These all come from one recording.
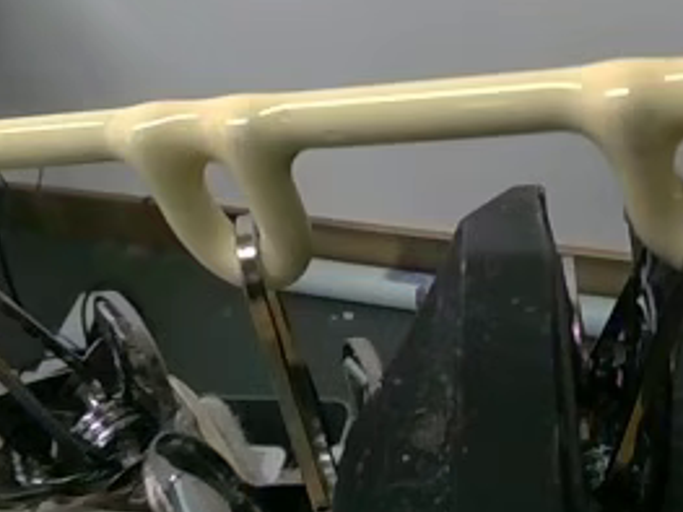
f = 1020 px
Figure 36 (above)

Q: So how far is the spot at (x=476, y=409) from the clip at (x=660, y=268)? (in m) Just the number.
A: 0.020
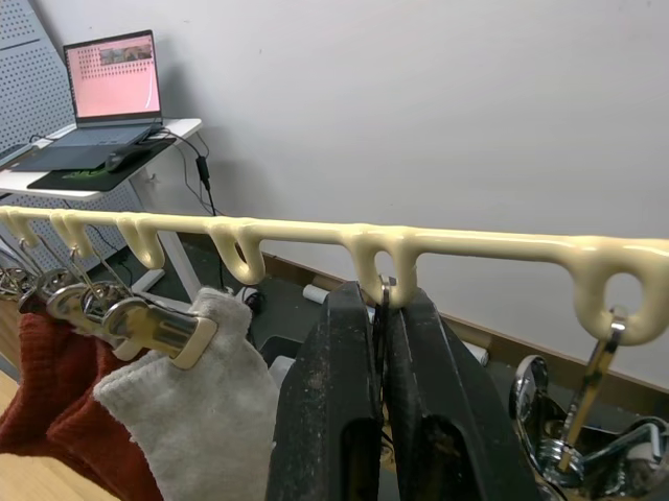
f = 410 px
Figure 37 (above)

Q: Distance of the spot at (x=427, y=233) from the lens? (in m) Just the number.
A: 0.077
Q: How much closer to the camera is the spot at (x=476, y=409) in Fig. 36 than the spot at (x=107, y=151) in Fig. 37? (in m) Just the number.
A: 0.917
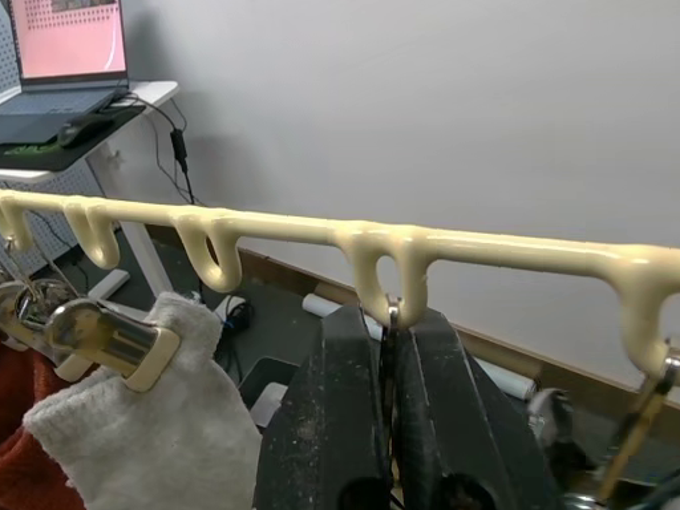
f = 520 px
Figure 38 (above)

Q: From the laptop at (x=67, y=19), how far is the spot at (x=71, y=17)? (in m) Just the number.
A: 0.013
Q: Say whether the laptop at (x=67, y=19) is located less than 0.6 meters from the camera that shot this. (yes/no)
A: no
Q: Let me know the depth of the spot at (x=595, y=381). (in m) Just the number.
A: 0.982
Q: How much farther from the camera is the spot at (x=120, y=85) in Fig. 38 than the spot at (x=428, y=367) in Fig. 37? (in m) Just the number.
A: 1.007
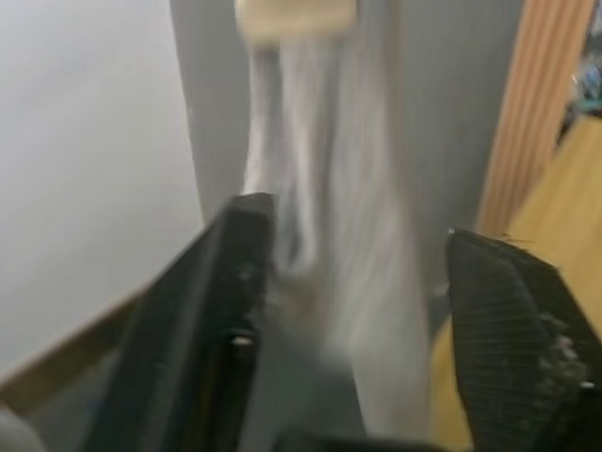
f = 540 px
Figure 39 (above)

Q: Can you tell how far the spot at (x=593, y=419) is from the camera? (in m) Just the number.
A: 0.063
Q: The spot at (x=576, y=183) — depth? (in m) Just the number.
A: 0.380
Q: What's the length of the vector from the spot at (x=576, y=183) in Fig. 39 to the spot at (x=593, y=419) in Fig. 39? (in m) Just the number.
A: 0.362
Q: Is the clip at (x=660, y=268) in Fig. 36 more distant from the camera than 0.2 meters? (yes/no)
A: no
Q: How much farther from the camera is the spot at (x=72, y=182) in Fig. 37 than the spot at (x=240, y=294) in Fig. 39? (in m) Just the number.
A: 0.835
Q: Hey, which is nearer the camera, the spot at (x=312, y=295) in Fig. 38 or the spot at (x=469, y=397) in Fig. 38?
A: spot at (x=469, y=397) in Fig. 38
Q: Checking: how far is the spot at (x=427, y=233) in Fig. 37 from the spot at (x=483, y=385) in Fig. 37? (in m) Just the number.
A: 0.028
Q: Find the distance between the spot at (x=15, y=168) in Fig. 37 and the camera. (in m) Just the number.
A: 1.027
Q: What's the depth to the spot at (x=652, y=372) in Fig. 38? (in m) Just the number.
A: 0.076
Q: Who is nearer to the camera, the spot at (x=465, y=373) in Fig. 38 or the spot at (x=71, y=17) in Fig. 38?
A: spot at (x=465, y=373) in Fig. 38
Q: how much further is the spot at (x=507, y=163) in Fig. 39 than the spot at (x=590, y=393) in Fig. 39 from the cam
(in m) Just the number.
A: 0.374
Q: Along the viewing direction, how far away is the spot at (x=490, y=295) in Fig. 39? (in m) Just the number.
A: 0.084
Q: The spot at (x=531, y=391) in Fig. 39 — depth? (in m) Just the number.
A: 0.069
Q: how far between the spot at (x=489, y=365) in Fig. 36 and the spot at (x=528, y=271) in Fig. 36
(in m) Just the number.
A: 0.010
